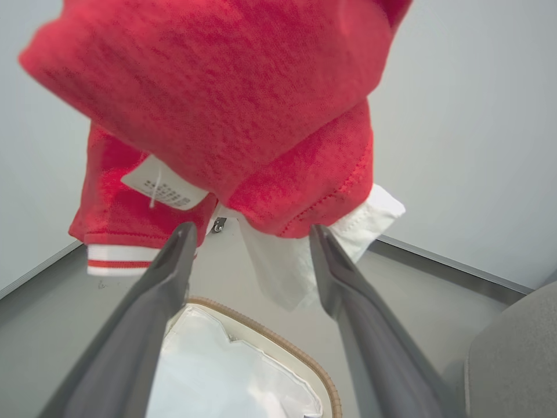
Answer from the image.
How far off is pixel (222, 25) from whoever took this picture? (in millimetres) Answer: About 72 mm from the camera.
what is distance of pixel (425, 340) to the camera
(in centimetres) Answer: It's 60.5 cm away.
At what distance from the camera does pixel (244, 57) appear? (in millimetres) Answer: Close to 79 mm.
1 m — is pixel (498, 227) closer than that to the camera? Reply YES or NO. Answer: YES
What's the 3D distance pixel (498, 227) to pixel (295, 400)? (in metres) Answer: About 0.517 m apart.
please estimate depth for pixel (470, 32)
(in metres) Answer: It's roughly 0.472 m from the lens.
